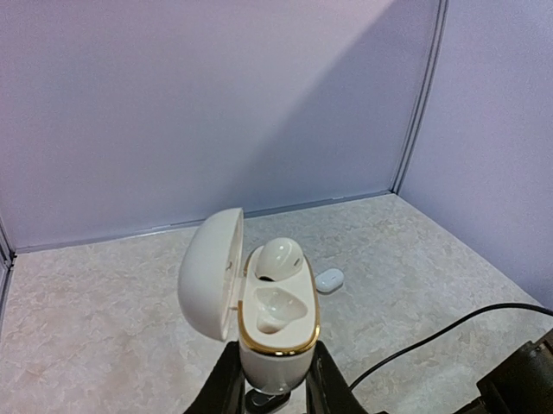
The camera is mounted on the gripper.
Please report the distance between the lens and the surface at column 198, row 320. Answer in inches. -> The camera is 2.8 inches from the surface at column 198, row 320.
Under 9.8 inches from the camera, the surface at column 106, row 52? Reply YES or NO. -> NO
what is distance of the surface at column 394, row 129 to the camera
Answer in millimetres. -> Around 879 millimetres.
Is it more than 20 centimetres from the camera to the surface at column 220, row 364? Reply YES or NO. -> NO
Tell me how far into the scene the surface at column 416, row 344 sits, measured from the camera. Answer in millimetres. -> Approximately 433 millimetres.
